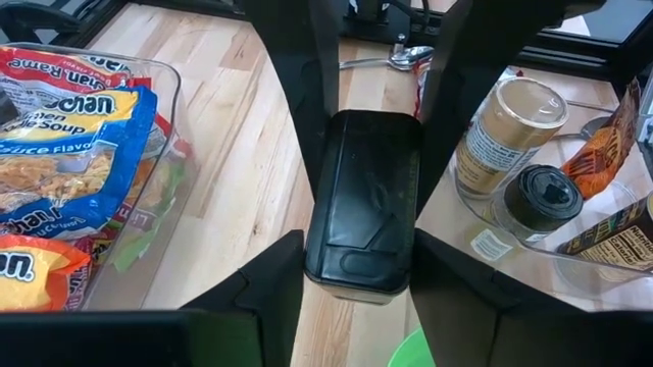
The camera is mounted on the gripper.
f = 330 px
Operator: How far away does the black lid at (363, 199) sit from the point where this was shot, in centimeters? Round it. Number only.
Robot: 10
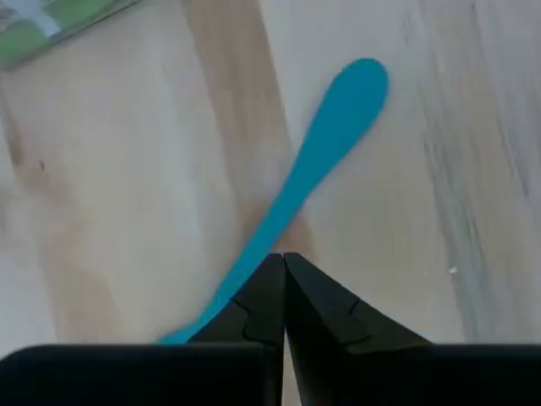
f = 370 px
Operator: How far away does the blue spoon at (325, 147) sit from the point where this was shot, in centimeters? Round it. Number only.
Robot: 13
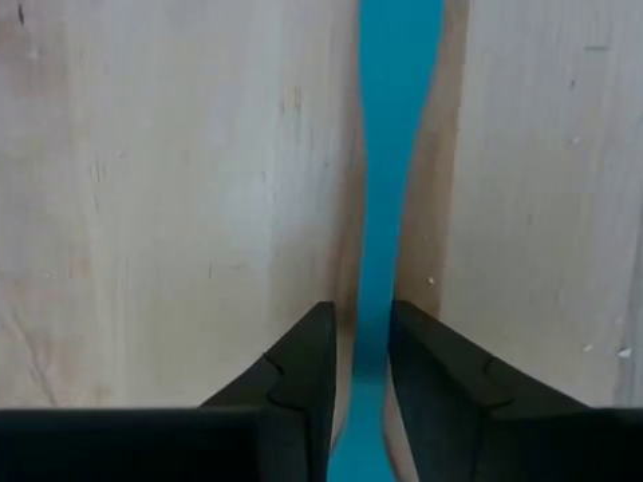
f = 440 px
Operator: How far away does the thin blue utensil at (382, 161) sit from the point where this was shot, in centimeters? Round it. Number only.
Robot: 10
